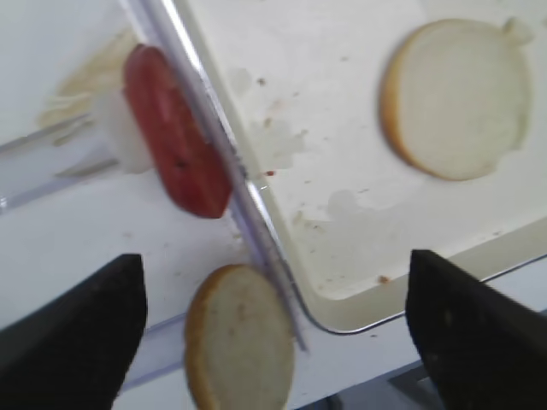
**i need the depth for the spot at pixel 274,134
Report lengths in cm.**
24.8 centimetres

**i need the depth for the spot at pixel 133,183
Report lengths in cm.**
24.5 centimetres

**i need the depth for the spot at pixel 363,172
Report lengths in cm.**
25.9 centimetres

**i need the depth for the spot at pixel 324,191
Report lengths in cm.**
25.9 centimetres

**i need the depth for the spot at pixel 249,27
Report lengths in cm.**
23.2 centimetres

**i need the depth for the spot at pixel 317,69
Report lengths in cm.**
24.2 centimetres

